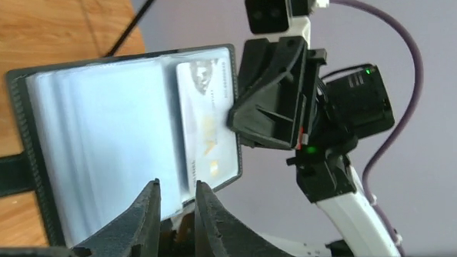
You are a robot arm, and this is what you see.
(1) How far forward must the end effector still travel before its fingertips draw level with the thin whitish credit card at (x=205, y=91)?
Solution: 9.1 cm.
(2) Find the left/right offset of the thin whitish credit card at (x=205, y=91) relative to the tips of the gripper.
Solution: Right by 1.7 cm.
